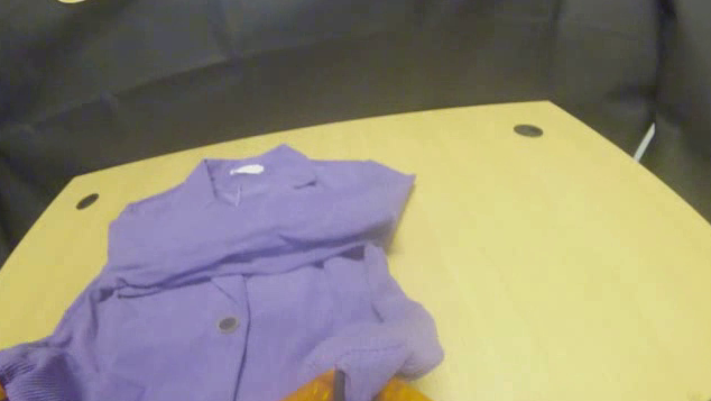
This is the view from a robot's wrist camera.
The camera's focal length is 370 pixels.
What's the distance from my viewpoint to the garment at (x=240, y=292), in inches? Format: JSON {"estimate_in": 13.0}
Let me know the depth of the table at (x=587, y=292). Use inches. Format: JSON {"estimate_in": 11.2}
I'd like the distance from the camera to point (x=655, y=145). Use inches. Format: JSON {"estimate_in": 22.1}
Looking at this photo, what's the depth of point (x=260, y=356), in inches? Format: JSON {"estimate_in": 10.7}
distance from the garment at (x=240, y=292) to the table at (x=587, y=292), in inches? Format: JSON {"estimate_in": 13.4}
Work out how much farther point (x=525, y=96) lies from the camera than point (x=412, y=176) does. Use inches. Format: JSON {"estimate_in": 7.6}
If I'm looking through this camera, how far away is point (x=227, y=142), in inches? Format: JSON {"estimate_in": 26.9}
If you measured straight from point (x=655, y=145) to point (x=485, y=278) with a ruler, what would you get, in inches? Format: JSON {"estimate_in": 24.0}
